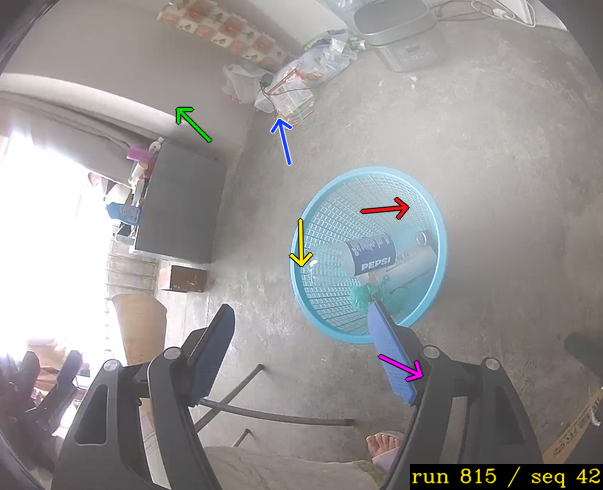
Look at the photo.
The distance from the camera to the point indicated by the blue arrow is 89 centimetres.
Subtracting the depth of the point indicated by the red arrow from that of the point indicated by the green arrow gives 51 centimetres.
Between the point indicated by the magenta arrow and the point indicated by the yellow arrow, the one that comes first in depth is the point indicated by the magenta arrow.
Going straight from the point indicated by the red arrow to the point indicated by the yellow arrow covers 20 centimetres.
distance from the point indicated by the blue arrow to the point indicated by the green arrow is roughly 51 centimetres
